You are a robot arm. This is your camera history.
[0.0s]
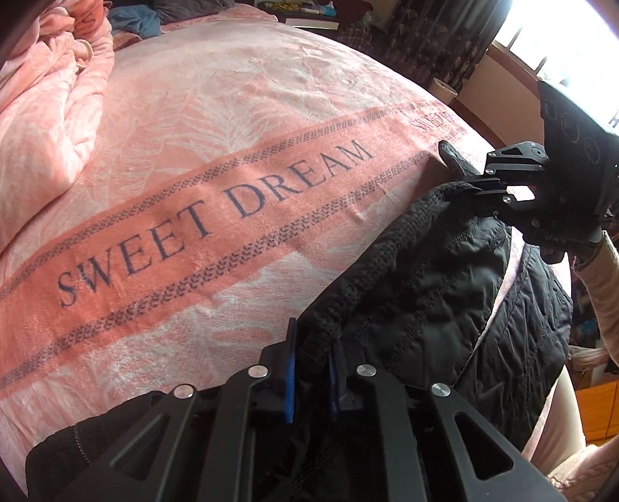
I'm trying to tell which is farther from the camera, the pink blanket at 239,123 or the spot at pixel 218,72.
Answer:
The spot at pixel 218,72
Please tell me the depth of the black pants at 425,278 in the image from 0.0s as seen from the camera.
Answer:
206mm
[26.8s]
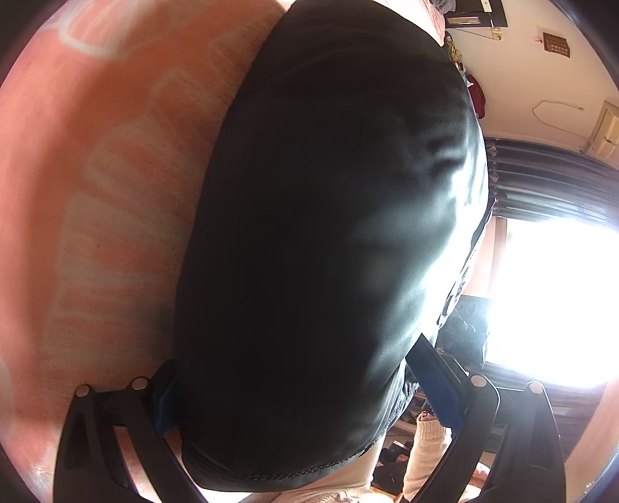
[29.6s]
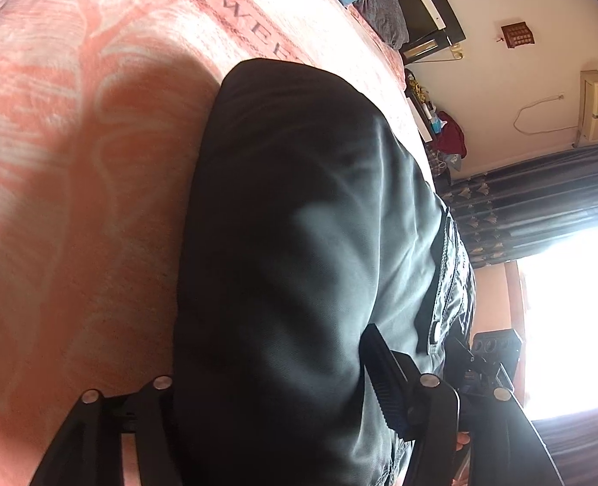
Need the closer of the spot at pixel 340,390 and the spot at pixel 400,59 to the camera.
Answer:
The spot at pixel 340,390
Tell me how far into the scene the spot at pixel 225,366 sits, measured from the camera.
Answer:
69mm
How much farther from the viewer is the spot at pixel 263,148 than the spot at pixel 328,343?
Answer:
24mm
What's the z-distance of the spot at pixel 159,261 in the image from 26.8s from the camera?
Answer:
66mm
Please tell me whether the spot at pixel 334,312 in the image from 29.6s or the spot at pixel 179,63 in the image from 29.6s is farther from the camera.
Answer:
The spot at pixel 179,63 in the image from 29.6s
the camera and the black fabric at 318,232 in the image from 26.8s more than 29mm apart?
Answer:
Yes
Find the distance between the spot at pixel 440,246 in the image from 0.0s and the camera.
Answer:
220mm
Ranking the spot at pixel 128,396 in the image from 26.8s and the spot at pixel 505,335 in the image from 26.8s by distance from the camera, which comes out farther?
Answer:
The spot at pixel 505,335 in the image from 26.8s
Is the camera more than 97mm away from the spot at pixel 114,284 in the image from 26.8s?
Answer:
No
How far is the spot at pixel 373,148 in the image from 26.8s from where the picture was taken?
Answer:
65mm
